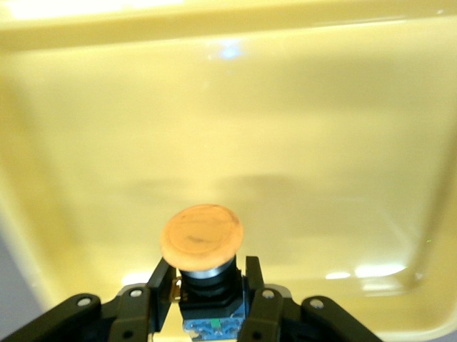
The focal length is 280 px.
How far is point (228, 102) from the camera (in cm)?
17.5
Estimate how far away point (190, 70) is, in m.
0.167
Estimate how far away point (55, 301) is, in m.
0.222
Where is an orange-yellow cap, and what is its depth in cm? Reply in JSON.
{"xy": [202, 236], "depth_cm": 12.9}
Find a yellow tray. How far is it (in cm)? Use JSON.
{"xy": [302, 115], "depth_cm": 17.8}
